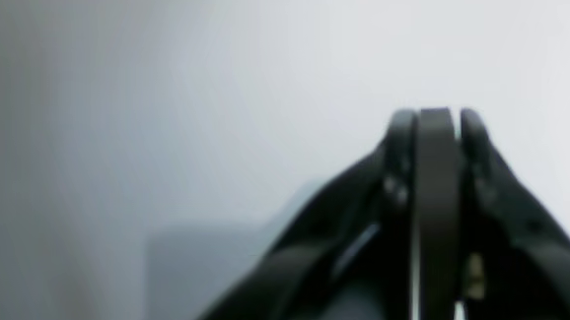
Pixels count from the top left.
Q1. Where along the depth axis is the point at (x=356, y=99), counting from the camera?
A1. 0.212m.

Q2. How much more distant than the point at (x=359, y=56) is the point at (x=107, y=194)?
A2. 0.035m.

Q3. how about the point at (x=266, y=146), is it farther than 0.45m from the camera
Yes or no?
A3. No.

Q4. Depth reading at the point at (x=367, y=32)?
A4. 0.212m.

Q5. What depth does the camera see the point at (x=239, y=259) at?
A5. 0.224m.

Q6. Measure how far the point at (x=107, y=194) and the point at (x=359, y=56) are from each other.
A6. 0.119m.

Q7. Report the depth value at the point at (x=329, y=71).
A7. 0.217m.

Q8. how far is it the point at (x=356, y=99) to the point at (x=329, y=71)
A8. 0.016m.

